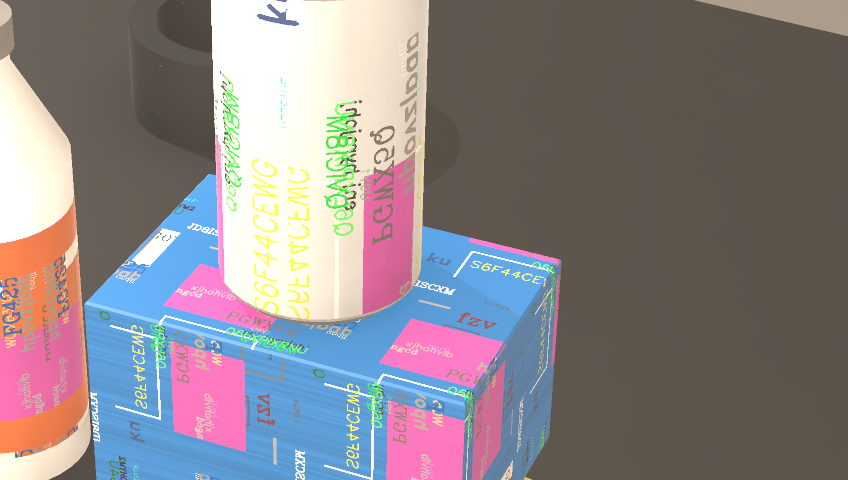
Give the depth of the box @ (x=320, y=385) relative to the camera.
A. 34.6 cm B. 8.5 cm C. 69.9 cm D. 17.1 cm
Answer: C
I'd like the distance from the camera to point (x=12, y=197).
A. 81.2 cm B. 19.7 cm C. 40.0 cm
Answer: A
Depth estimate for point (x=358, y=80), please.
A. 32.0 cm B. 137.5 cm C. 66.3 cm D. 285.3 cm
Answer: C
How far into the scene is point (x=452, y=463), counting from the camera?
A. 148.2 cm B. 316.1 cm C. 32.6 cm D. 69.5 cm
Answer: D
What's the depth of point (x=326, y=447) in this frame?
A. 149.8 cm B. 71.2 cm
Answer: B
